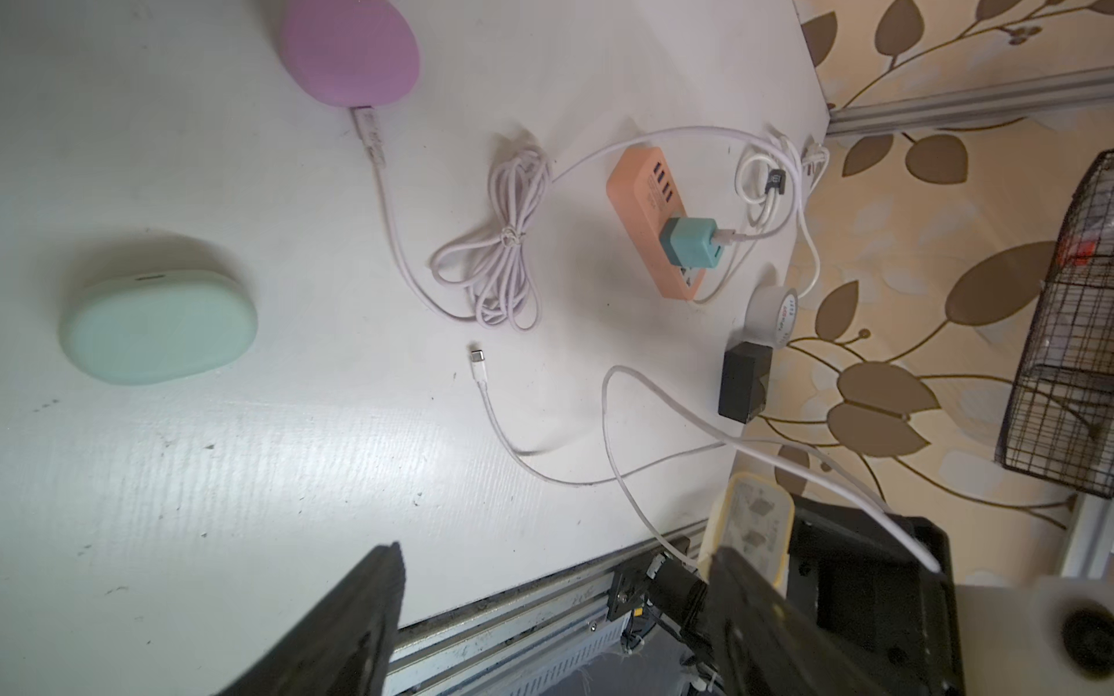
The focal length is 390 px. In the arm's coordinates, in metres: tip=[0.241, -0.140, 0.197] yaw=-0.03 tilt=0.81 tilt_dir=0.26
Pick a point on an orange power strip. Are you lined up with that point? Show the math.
Orange power strip: pixel (657, 223)
Where the gripper would land, going straight down: (324, 380)
Offset right in the picture ≈ 0.270 m
Offset up in the picture ≈ 0.084 m
Picture right, in the arm's axes = (cos(yaw), sin(yaw)) = (cos(-0.03), sin(-0.03)) = (1.000, -0.030)
Picture up, in the arm's axes = (-sin(yaw), cos(yaw)) = (0.030, 1.000)
Move = offset right × picture right + offset up × picture up = 0.270 × (1.000, -0.030) + 0.084 × (0.030, 1.000) = (0.273, 0.076) m
Target = tip + move = (0.241, -0.140) + (0.273, 0.076) = (0.514, -0.064) m
Distance to move = √(0.273² + 0.076²) = 0.283 m
Lined up (within 0.02 m)? 0.283 ≥ 0.02, so no
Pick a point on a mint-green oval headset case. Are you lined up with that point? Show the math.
Mint-green oval headset case: pixel (157, 328)
Where the gripper would land, going straight down: (324, 380)
Offset right in the picture ≈ -0.059 m
Offset up in the picture ≈ 0.041 m
Picture right, in the arm's axes = (cos(yaw), sin(yaw)) = (cos(-0.03), sin(-0.03)) = (1.000, -0.030)
Picture up, in the arm's axes = (-sin(yaw), cos(yaw)) = (0.030, 1.000)
Move = offset right × picture right + offset up × picture up = -0.059 × (1.000, -0.030) + 0.041 × (0.030, 1.000) = (-0.058, 0.043) m
Target = tip + move = (0.241, -0.140) + (-0.058, 0.043) = (0.183, -0.097) m
Distance to move = √((-0.058)² + 0.043²) = 0.072 m
Lined up (within 0.02 m)? 0.072 ≥ 0.02, so no
